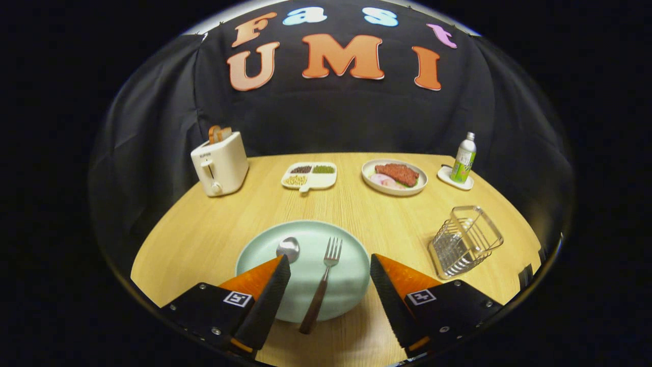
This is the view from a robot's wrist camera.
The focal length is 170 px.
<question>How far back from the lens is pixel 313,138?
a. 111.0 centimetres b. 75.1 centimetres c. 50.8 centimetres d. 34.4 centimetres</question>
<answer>b</answer>
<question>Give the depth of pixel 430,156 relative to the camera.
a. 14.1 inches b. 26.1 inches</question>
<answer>b</answer>
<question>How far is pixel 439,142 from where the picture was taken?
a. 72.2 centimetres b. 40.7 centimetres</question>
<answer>a</answer>
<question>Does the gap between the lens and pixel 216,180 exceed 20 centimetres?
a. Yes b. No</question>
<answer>a</answer>
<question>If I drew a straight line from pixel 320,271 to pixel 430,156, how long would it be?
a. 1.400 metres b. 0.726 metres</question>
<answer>b</answer>
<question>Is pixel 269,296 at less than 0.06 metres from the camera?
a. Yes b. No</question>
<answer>b</answer>
